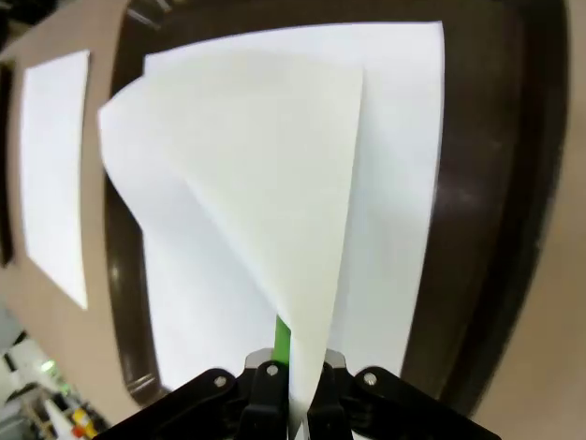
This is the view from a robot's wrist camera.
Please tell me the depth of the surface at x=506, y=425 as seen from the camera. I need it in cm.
Around 14.9 cm
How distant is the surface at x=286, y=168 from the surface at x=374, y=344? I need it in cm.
Around 11.1 cm
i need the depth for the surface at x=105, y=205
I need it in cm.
Around 24.5 cm
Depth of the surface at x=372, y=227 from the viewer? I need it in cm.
Around 17.4 cm
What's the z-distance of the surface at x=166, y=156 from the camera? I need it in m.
Around 0.195 m
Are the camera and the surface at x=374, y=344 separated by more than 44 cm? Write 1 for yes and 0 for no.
0
